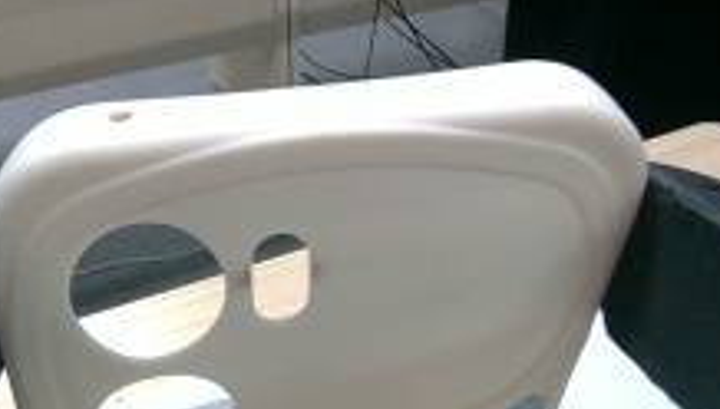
### Can you tell if point 183,77 is closer to the camera than point 411,249? Reply YES or NO.
NO

### What's the range from the camera to point 137,245? Use m. No need to be exact. Digits only.
1.6

### Estimate the camera's range to point 497,1. Use m. No need to be exact. Digits only.
2.7

### When you look at this photo, can you tell me which of the two, point 596,18 or point 715,258, is positioned farther away from the camera that took it?
point 596,18

